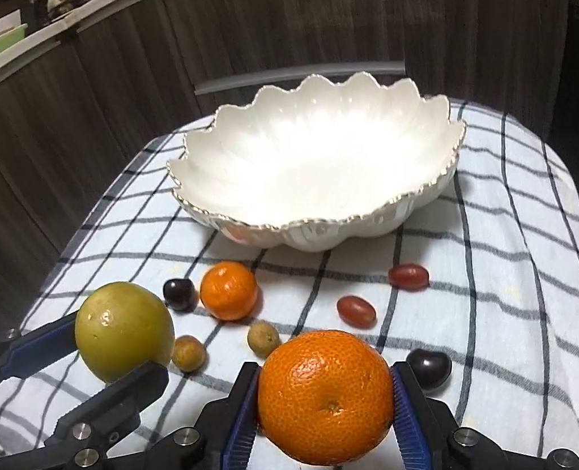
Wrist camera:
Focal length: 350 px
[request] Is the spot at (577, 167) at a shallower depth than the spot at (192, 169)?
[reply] no
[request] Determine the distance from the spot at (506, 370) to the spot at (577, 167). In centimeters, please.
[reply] 70.4 cm
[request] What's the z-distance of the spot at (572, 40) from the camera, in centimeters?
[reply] 49.5 cm
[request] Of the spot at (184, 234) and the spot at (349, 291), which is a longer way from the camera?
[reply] the spot at (184, 234)
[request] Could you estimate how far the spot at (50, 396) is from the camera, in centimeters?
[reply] 23.7 cm
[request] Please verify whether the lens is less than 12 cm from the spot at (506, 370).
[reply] no
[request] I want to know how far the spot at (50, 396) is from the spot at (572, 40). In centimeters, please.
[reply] 105.5 cm
